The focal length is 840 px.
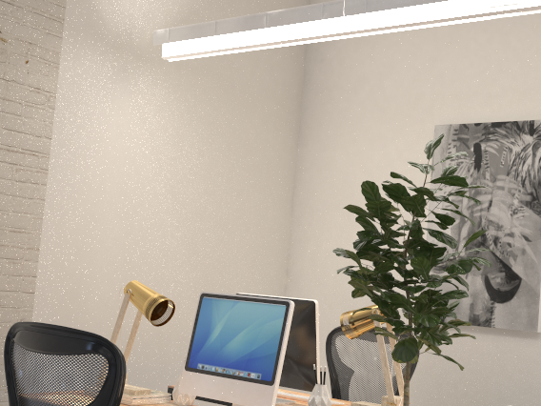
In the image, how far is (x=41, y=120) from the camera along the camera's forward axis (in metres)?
4.24

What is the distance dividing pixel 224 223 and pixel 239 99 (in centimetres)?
79

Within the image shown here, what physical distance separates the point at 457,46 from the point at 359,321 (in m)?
2.21

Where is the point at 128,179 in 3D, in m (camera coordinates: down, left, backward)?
(-0.13, 0.77, -4.66)

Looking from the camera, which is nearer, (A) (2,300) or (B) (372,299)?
(B) (372,299)

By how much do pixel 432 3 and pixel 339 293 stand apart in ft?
8.11

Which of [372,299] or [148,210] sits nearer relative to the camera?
[372,299]

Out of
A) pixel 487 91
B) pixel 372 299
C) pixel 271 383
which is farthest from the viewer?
pixel 487 91

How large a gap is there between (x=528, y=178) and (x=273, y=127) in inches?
68.6

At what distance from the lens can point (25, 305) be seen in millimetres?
4163

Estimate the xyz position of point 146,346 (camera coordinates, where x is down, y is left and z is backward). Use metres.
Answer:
(0.81, 0.70, -4.77)

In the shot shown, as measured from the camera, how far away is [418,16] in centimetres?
345

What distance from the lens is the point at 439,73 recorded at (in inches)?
204

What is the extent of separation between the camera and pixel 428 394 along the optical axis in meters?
4.95

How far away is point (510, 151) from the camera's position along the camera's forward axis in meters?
4.77

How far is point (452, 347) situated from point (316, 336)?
143 centimetres

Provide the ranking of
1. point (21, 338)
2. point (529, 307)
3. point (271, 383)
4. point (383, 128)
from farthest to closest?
point (383, 128) > point (529, 307) > point (271, 383) > point (21, 338)

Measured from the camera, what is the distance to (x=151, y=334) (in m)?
4.80

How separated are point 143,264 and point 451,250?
5.86 ft

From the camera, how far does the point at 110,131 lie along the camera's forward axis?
457cm

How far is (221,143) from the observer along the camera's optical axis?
5233mm

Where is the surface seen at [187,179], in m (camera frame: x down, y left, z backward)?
(-0.14, 0.49, -5.01)
